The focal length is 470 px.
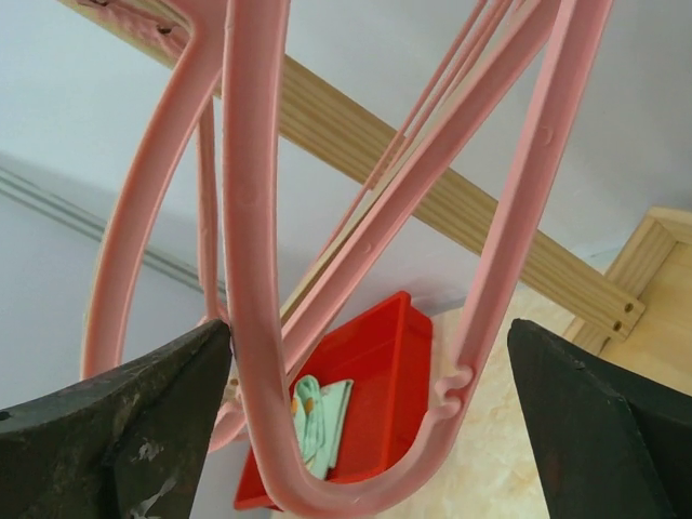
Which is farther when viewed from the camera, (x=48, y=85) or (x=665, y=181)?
(x=48, y=85)

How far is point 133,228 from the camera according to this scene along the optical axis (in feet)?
0.633

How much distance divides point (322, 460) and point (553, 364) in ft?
2.540

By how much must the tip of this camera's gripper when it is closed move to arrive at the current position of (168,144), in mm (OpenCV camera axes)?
(-77, -66, 37)

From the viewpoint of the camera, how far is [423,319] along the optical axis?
2.439 feet

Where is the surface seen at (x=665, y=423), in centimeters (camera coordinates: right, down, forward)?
(4.8, 2.5, 6.6)

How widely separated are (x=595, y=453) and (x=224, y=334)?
0.337 ft

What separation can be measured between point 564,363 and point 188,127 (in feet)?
0.512

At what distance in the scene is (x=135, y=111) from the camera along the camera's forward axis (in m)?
0.630

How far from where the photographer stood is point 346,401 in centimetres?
85.3

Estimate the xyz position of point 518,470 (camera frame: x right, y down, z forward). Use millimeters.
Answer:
(191, 235, 499)

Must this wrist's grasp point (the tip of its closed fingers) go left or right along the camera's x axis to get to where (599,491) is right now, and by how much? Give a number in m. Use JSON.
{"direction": "right", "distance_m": 0.040}

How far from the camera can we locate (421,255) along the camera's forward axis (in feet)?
2.345

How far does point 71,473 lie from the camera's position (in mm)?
74

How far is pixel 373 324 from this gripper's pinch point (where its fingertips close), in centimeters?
68.0

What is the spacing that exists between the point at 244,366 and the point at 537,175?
0.099 metres

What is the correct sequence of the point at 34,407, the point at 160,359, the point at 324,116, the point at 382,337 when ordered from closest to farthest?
the point at 34,407, the point at 160,359, the point at 324,116, the point at 382,337

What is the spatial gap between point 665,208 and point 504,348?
0.260m

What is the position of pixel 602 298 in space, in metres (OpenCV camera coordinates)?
(0.256, 0.039, 0.442)

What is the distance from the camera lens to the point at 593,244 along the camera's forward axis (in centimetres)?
57.7

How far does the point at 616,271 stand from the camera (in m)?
0.459

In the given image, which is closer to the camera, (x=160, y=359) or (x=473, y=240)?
(x=160, y=359)

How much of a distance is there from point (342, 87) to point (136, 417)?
1.520ft

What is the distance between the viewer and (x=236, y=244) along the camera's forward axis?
122mm

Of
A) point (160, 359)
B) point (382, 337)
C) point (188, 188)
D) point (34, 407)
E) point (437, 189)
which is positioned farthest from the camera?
point (382, 337)

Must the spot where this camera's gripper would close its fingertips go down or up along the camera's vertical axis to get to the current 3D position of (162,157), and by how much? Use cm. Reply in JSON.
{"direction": "up", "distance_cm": 6.1}
